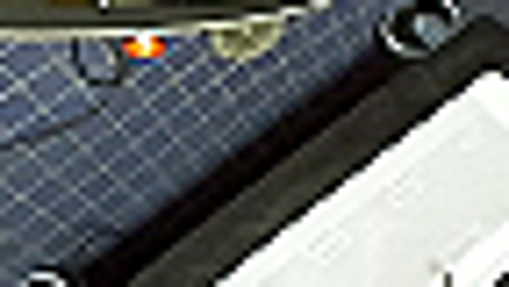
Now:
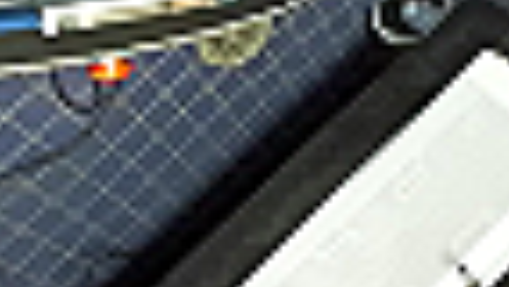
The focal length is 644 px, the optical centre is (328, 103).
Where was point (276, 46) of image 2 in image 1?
[287, 45]
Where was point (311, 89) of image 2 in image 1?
[317, 91]
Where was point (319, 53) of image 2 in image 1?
[327, 57]
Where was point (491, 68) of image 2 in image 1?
[493, 88]
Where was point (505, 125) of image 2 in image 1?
[503, 145]
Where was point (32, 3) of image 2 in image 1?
out of view
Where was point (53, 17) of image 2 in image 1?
out of view
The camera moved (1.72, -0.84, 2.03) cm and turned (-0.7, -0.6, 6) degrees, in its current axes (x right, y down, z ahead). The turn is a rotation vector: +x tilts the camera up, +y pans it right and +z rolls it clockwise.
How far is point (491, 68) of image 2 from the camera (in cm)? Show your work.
Match in image 1: (493, 88)
Lens distortion: small
Corrected for the turn = (493, 88) rotated by (0.7, 0.6, -6) degrees = (497, 63)
Parallax in x = 497 - 491 = 6 px, too small to triangulate
Estimated depth ≈ 91.1 cm
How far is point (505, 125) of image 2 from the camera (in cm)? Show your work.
Match in image 1: (503, 145)
Lens distortion: small
Corrected for the turn = (503, 145) rotated by (0.7, 0.6, -6) degrees = (513, 118)
Parallax in x = 513 - 505 = 8 px, too small to triangulate
Estimated depth ≈ 86.2 cm
